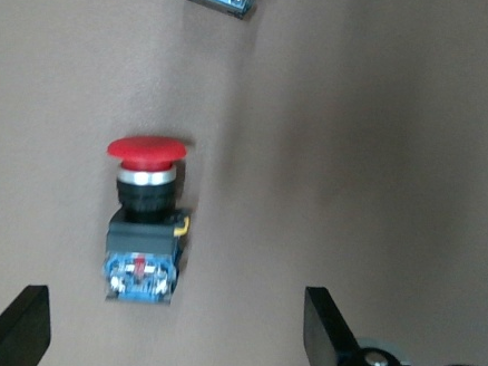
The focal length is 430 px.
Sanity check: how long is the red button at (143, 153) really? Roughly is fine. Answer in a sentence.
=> That's around 36 mm.
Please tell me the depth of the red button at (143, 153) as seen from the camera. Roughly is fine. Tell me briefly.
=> 197 mm from the camera.
